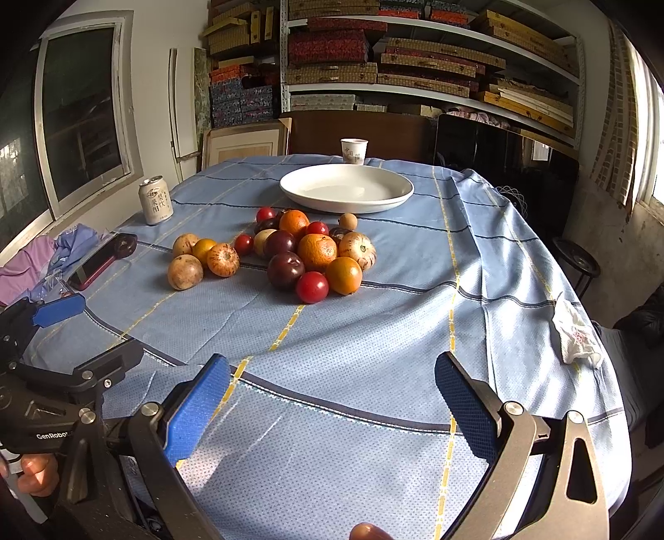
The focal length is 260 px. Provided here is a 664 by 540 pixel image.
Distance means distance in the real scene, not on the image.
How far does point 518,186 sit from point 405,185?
116.8 centimetres

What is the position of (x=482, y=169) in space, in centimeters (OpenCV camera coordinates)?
(81.4, -62.4, 113.5)

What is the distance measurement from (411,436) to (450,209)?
0.436 m

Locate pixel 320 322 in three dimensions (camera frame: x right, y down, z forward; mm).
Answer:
(-12, 36, 230)

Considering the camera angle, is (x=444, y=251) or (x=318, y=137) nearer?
(x=444, y=251)

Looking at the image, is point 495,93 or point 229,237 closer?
point 229,237

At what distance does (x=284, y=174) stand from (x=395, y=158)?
95.1 cm

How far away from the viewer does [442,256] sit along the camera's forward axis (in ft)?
1.075

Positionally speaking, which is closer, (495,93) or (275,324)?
(275,324)

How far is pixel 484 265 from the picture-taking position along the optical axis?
1.009ft

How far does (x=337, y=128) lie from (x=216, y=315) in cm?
142.8

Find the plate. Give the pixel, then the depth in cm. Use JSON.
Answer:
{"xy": [346, 188], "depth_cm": 51.5}

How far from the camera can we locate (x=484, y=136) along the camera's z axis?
3.366 ft

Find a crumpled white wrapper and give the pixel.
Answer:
(574, 332)

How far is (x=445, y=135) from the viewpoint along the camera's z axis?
110.3 cm

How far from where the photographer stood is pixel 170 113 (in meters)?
1.104

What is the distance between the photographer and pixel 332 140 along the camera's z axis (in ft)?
4.405

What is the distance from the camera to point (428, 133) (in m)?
1.185

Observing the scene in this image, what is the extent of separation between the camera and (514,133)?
0.953m
